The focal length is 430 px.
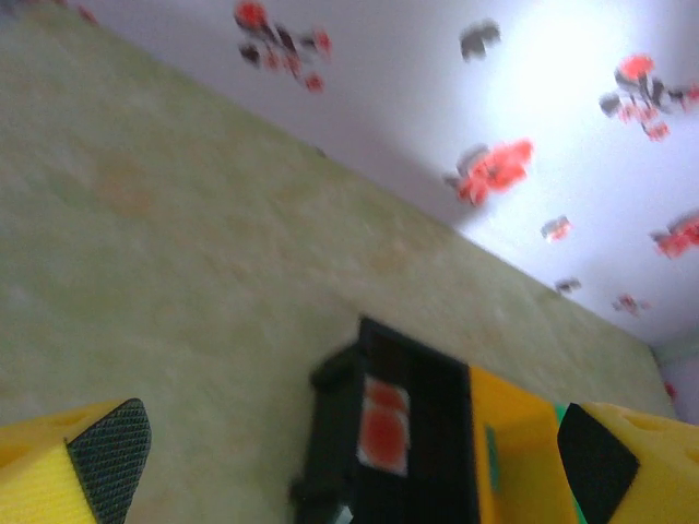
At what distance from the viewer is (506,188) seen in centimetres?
58.4

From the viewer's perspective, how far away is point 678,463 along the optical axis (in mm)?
64

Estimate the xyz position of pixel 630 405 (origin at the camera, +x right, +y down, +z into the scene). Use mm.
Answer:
(460, 235, 695)

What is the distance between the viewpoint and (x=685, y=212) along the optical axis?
59.4cm

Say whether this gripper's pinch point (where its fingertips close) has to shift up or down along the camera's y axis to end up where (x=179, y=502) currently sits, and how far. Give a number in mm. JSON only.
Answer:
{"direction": "down", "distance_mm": 128}

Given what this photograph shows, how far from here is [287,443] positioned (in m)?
0.339

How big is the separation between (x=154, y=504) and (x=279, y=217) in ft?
0.920

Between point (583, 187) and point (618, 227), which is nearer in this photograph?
point (583, 187)

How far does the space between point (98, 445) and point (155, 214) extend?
0.333 m

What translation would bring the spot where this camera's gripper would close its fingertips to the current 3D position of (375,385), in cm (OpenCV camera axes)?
(2.3, 8.7, 30.8)

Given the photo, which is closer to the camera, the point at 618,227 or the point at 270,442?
the point at 270,442

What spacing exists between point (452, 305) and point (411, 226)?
0.396 feet

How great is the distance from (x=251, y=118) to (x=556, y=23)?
343mm

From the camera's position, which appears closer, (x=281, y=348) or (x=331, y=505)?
(x=331, y=505)

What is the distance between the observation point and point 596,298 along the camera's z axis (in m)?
0.759

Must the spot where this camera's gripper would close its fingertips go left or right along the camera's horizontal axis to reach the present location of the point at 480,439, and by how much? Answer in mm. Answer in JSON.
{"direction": "right", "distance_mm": 107}

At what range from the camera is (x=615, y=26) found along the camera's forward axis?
42.0 centimetres

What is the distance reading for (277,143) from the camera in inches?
20.48

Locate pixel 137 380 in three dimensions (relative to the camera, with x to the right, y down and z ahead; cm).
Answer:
(-15.0, 8.4, 30.0)

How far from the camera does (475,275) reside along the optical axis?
0.623 metres

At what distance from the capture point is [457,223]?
641 mm

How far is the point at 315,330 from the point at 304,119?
0.266 metres

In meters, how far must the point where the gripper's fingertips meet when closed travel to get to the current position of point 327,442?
0.249

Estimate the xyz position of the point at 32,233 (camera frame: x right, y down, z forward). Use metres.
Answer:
(-0.231, -0.021, 0.310)

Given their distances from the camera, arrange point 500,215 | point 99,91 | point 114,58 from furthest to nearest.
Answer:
point 500,215
point 114,58
point 99,91

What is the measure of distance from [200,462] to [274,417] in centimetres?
6.6

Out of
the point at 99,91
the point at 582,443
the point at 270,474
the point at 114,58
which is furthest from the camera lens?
the point at 114,58
